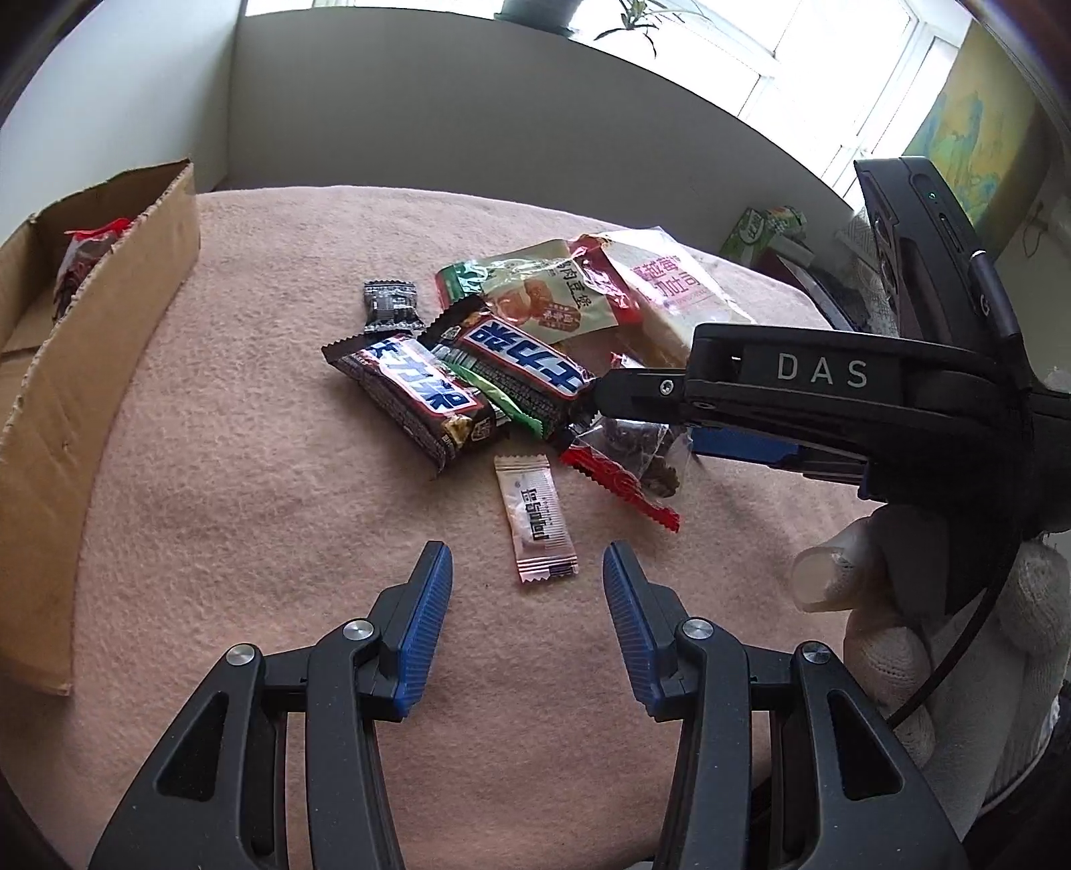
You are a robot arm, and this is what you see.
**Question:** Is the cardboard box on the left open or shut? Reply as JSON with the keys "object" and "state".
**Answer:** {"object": "cardboard box", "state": "open"}

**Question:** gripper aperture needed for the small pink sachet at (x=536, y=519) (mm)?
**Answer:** 20 mm or so.

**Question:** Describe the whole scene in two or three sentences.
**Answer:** Several wrapped snacks and candies lie in a loose pile on a pinkish, fuzzy cloth, with a cardboard box at the left. Two black gripper jaws with blue pads reach in from the bottom, and a gloved hand holds another black gripper device at the right. Bright windows and a potted plant are visible in the background.

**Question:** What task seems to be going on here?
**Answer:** Someone seems to be using hand-held grippers to pick up wrapped snacks and put them into a cardboard box.

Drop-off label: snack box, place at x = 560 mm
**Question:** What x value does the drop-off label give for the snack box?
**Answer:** 560 mm

